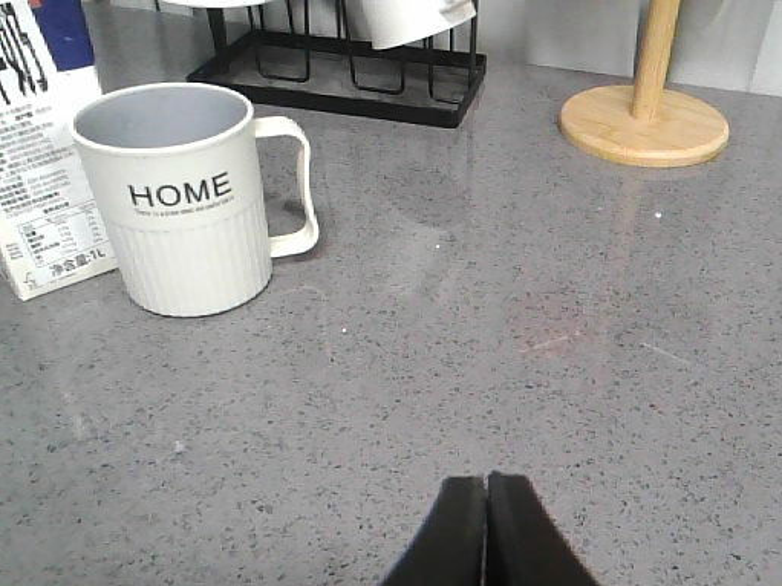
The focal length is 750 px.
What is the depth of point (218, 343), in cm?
38.6
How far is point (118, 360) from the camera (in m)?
0.37
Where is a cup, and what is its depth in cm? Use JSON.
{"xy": [167, 149], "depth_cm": 34.7}
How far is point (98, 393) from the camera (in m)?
0.35
